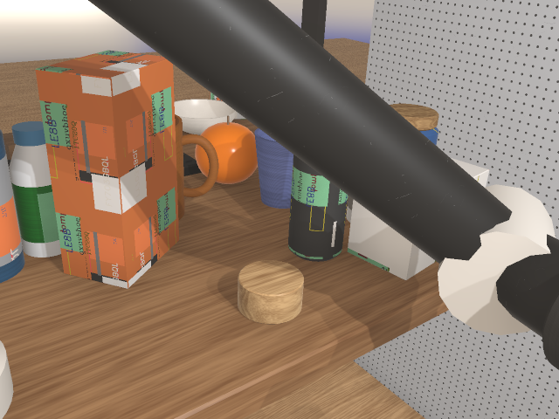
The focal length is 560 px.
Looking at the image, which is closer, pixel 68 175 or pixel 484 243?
pixel 484 243

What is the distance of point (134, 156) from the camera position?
1.456 feet

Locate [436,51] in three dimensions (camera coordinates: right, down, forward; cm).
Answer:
(29.8, -30.1, 105.8)

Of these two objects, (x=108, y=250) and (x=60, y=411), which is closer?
(x=60, y=411)

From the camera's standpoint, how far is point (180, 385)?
14.66 inches

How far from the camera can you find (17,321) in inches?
16.74

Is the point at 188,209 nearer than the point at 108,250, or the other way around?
the point at 108,250

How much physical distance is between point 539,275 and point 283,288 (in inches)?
7.41

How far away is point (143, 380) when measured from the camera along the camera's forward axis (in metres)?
0.375

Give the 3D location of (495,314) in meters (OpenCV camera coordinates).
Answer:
(0.134, 0.065, 0.346)

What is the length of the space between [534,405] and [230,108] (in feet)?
2.618

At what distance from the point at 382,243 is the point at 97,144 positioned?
261 mm

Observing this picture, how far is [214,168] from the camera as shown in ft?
1.910

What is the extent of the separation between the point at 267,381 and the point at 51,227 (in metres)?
0.250

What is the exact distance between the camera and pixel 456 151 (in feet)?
3.521

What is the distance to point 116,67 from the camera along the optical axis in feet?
1.399

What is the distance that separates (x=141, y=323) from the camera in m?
0.430
